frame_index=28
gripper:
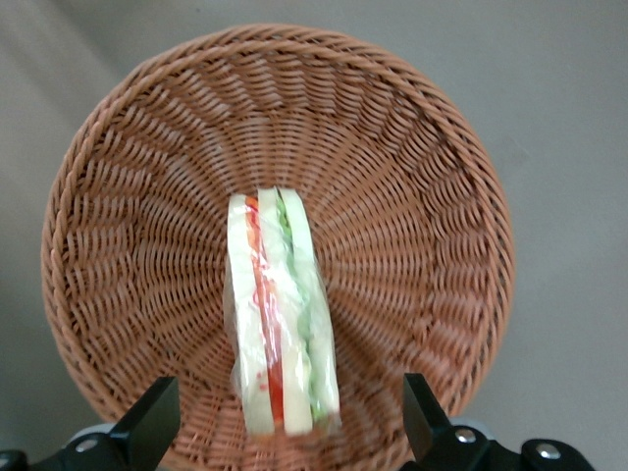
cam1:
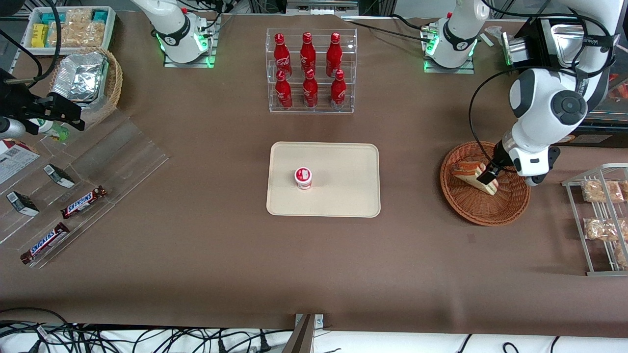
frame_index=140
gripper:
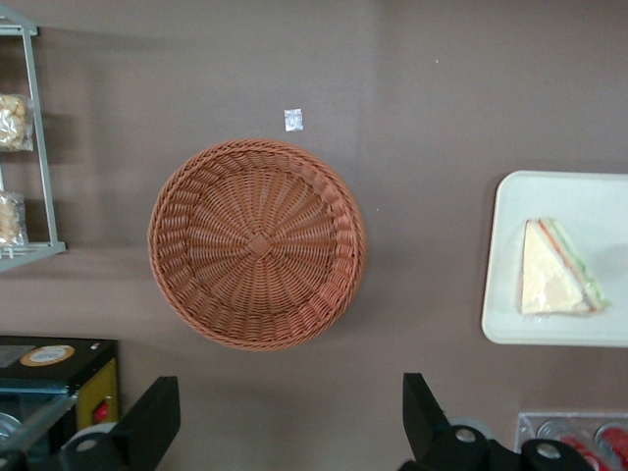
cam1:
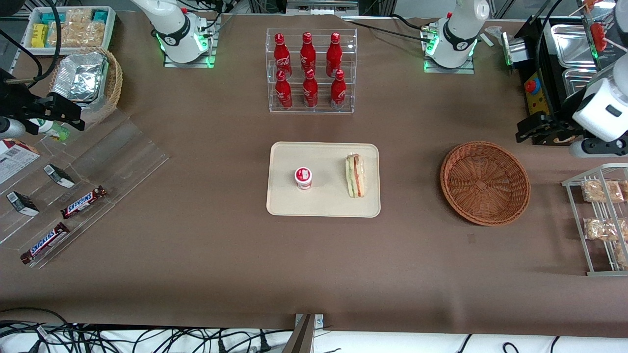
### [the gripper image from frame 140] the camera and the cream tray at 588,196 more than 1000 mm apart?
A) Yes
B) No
B) No

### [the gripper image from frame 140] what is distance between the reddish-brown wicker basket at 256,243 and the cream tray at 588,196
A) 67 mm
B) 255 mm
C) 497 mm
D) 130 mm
C) 497 mm

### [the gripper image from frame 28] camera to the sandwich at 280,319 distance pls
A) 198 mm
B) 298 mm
A) 198 mm

